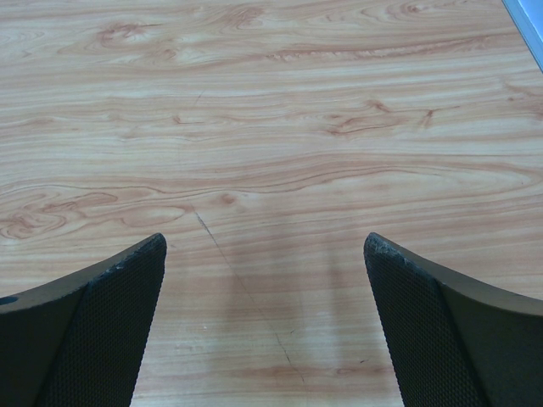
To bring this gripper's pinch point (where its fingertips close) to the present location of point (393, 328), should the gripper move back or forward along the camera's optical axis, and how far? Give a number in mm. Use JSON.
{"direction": "back", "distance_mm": 30}

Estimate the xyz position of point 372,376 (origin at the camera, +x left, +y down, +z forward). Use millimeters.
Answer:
(-58, 97, 180)

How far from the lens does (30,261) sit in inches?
8.46

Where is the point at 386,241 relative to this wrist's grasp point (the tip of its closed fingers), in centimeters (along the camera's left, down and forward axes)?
(-5.1, -0.4, -1.1)

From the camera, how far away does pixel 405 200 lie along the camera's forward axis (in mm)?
224

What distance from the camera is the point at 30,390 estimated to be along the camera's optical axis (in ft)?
0.224

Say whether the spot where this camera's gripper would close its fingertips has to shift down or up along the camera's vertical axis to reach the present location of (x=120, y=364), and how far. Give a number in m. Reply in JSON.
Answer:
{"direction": "down", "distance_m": 0.032}

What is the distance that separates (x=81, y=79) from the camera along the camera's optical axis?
0.929ft

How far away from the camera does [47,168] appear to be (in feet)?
0.806

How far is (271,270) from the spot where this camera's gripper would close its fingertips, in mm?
62

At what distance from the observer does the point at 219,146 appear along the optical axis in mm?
249

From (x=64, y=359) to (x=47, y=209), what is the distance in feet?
0.630

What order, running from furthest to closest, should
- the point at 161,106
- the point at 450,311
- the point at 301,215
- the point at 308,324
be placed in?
the point at 161,106 > the point at 301,215 > the point at 308,324 > the point at 450,311

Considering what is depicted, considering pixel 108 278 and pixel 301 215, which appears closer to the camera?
pixel 108 278

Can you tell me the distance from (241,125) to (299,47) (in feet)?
0.317

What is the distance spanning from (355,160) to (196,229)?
123 mm

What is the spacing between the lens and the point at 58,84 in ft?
0.924

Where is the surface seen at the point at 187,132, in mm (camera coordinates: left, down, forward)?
(62, -54, 255)

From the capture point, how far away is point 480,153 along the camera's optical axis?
237 millimetres

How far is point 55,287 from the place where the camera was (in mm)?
90

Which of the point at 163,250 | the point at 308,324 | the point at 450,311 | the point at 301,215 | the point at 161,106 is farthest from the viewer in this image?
the point at 161,106

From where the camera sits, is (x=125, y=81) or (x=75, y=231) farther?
(x=125, y=81)

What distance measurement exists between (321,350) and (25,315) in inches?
6.20

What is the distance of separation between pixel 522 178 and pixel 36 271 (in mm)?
335

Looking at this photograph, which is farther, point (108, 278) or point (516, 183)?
point (516, 183)

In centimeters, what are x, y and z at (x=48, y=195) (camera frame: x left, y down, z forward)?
(15.9, -0.5, 23.6)

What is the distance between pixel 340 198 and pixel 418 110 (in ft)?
0.332
